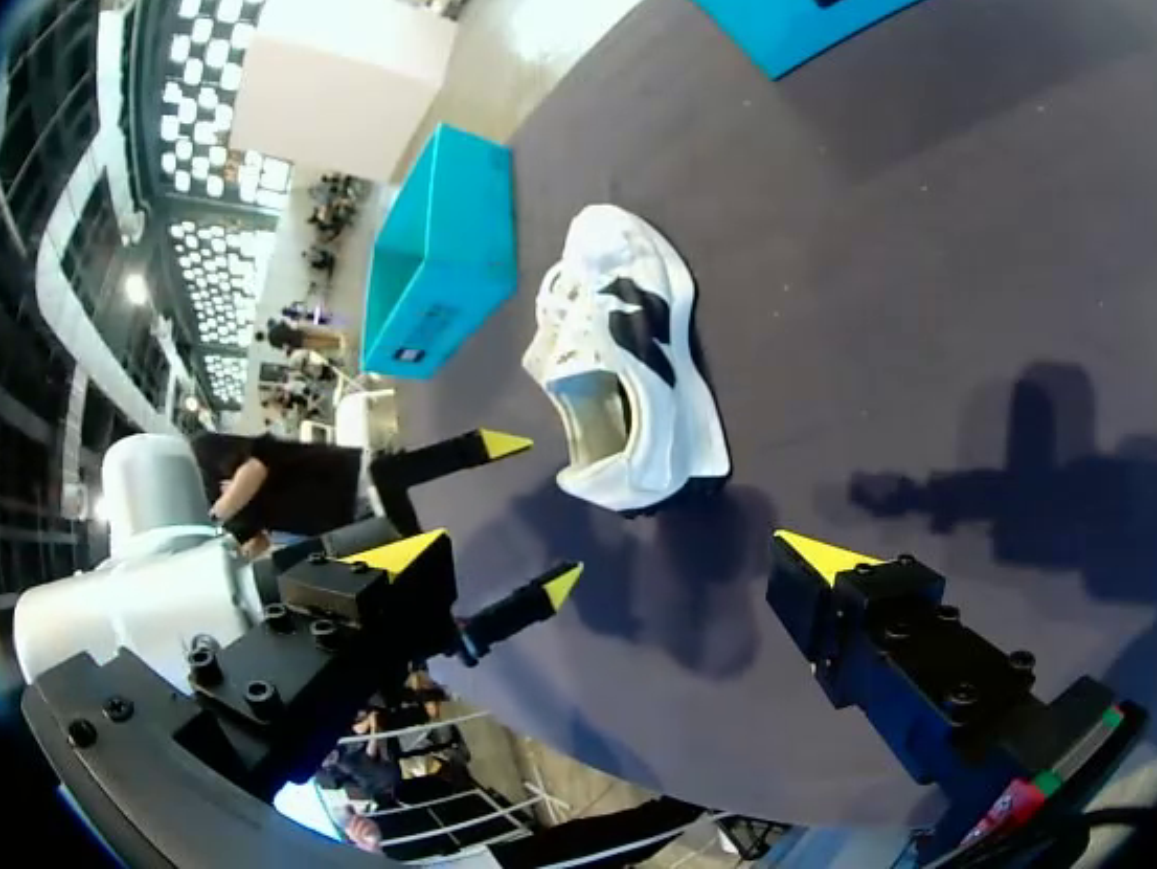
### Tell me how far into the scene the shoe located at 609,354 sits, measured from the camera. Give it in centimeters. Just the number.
30

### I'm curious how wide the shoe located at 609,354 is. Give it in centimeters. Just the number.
13

